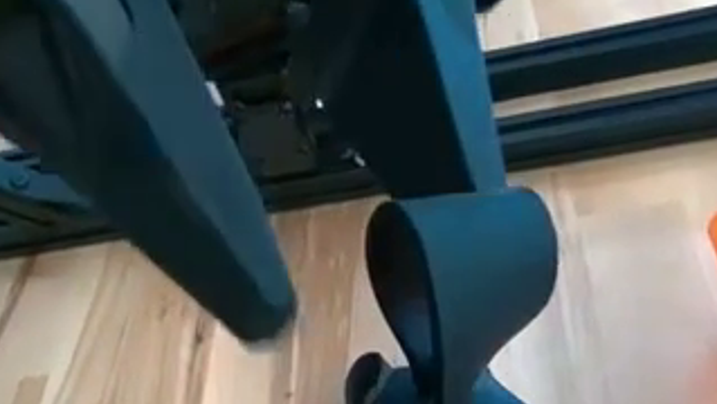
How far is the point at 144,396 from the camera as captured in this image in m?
0.334

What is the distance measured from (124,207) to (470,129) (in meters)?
0.052

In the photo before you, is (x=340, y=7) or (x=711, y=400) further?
(x=711, y=400)

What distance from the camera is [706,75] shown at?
14.47 inches

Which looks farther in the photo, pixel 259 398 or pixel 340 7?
pixel 259 398

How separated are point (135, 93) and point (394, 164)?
50 mm

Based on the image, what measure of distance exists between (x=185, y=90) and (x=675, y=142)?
30.7 cm

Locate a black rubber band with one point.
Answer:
(459, 274)

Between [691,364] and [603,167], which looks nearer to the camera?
[691,364]

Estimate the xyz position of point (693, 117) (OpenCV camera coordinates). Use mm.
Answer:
(155, -39, 339)

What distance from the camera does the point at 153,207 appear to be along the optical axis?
93 mm

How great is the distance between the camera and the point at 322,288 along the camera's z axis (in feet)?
1.142

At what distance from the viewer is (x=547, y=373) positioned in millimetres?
287

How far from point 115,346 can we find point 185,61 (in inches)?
11.65

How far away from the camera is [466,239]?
8.7cm

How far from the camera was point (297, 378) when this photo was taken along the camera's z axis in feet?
1.045

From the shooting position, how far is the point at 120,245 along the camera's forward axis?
40.8cm

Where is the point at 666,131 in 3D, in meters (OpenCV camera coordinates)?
(0.146, -0.033, 0.346)
